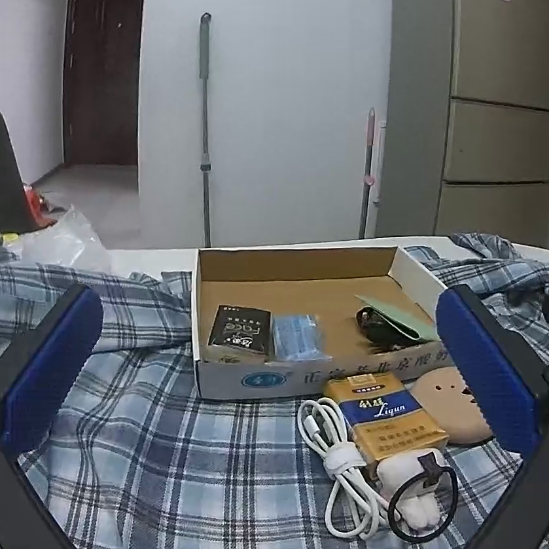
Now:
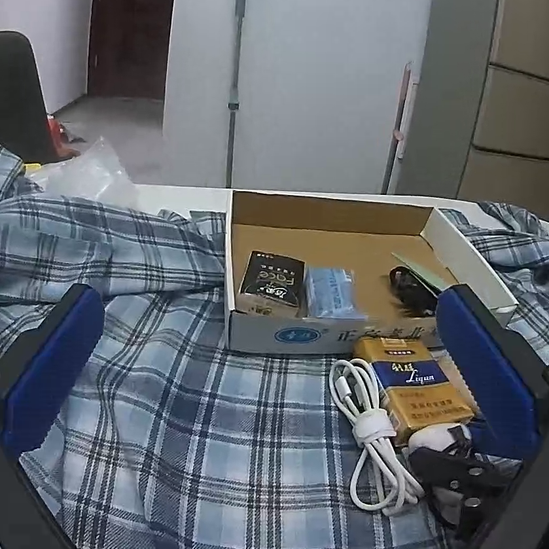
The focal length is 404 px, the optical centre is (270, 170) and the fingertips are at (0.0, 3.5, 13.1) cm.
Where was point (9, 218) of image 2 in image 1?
out of view
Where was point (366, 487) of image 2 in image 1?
[340, 516]
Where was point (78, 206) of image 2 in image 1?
[52, 272]
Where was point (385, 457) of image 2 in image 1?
[356, 487]
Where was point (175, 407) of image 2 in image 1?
[151, 453]
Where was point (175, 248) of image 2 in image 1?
[146, 308]
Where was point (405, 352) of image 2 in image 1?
[374, 387]
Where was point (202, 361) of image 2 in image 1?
[175, 410]
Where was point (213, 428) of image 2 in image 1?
[188, 470]
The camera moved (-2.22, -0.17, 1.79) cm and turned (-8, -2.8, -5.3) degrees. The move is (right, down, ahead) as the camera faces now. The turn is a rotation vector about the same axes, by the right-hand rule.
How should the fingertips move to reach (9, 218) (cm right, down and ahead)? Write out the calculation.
Same point in image 1: out of view, so can't triangulate
Depth by eye ≈ 25.1 cm
Right of the camera ≈ -19.3 cm
Down from the camera ≈ 3.5 cm
Offset = (right, down, depth) - fingertips = (-19.3, 3.5, 25.1) - (0.0, 3.5, 13.1) = (-19.3, 0.0, 12.0) cm
Between the fingers? no
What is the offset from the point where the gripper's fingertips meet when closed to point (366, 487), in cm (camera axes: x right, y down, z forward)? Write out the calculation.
Same point in image 1: (340, 516)
Lens distortion: too large to triangulate
Depth by eye ≈ 16.7 cm
Right of the camera ≈ 5.3 cm
Down from the camera ≈ 17.5 cm
Offset = (right, down, depth) - fingertips = (5.3, 17.5, 16.7) - (0.0, 3.5, 13.1) = (5.3, 14.0, 3.6) cm
Between the fingers? no
